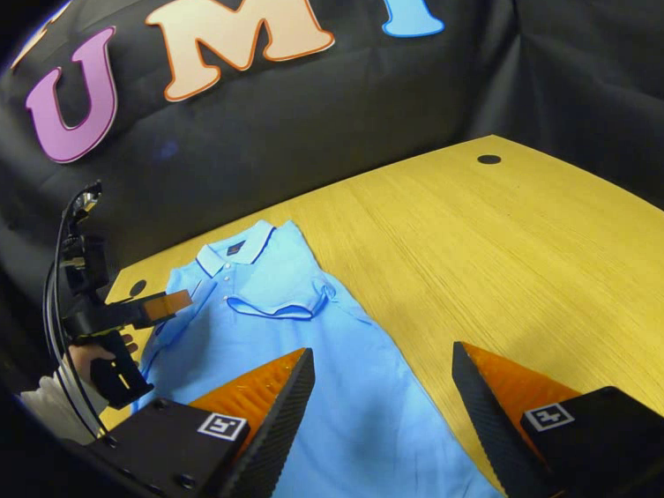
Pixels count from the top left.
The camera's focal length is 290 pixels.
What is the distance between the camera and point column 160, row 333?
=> Roughly 33.8 centimeters
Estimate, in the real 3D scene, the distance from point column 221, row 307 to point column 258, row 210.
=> Roughly 31.3 centimeters
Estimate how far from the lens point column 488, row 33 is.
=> Roughly 45.5 centimeters
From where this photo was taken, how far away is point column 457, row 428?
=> Roughly 17.6 centimeters
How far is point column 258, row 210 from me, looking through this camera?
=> Roughly 64.5 centimeters
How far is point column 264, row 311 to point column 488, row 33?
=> Roughly 91.2 centimeters
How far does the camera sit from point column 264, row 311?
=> Roughly 36.1 centimeters
